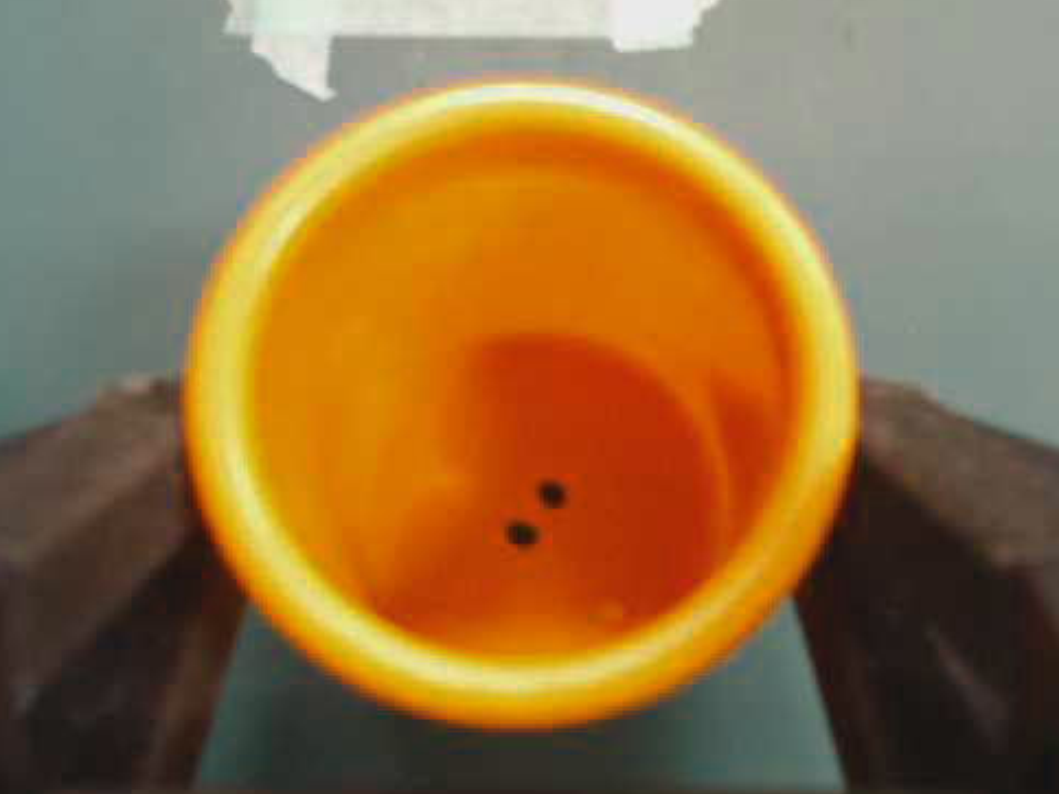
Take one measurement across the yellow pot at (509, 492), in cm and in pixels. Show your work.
True span ≈ 5.3 cm
Opposite edges: (272, 618), (767, 184)
Apparent span = √((767 − 272)² + (618 − 184)²) = 658 px
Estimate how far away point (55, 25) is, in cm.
19.6
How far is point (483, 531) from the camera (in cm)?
15.8
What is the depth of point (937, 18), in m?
0.189
